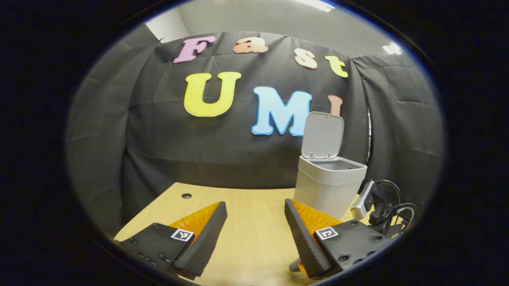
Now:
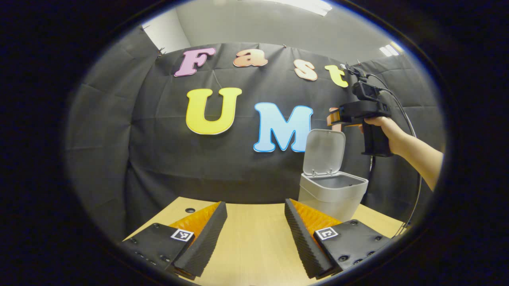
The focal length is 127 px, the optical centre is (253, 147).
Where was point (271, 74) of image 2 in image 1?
[271, 60]
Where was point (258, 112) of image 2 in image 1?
[257, 95]
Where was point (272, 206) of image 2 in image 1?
[269, 192]
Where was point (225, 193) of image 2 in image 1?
[222, 177]
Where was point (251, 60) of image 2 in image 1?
[251, 47]
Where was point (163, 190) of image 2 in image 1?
[160, 176]
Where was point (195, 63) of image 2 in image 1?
[195, 50]
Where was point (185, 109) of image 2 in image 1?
[183, 92]
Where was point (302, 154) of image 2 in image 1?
[300, 138]
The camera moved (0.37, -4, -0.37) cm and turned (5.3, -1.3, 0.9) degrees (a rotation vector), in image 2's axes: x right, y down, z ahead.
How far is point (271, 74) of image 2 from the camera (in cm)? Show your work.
Same point in image 1: (271, 60)
Lens distortion: too large to triangulate
Estimated depth ≈ 66.2 cm
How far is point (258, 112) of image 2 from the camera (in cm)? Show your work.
Same point in image 1: (257, 95)
Lens distortion: too large to triangulate
Estimated depth ≈ 68.1 cm
